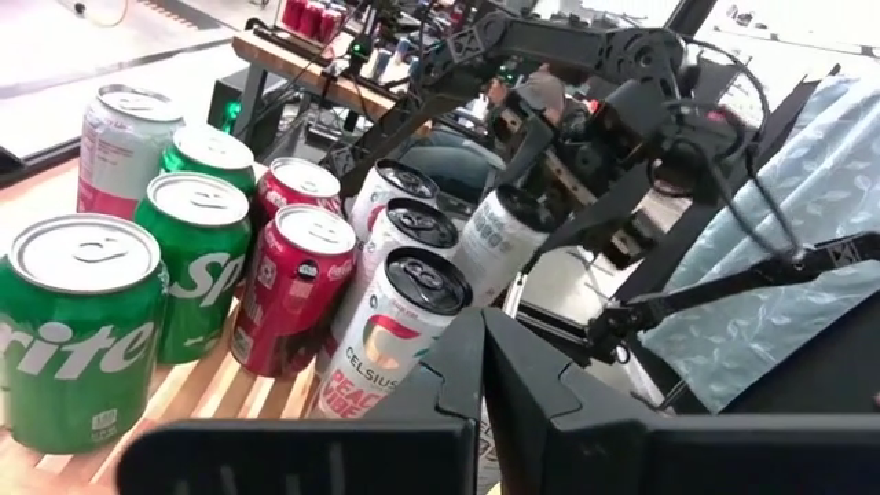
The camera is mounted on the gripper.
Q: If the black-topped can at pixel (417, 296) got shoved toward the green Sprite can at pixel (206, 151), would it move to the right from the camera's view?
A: no
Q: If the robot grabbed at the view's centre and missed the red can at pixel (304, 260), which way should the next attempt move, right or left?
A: left
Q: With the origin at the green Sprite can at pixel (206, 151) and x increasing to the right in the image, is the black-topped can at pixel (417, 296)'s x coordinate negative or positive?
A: positive
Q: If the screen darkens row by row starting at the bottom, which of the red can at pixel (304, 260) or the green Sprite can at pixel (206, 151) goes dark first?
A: the red can
